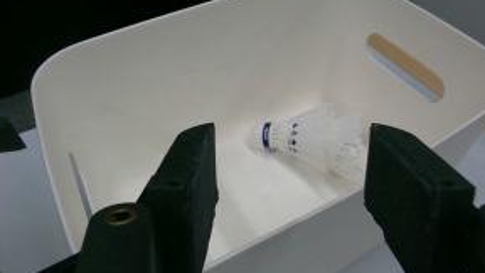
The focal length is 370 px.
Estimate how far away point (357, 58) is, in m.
0.337
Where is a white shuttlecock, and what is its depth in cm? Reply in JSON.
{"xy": [319, 137], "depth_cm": 32.8}
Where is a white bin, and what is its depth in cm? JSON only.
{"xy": [245, 58], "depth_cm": 32.2}
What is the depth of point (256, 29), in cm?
30.8
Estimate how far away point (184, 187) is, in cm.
7.1
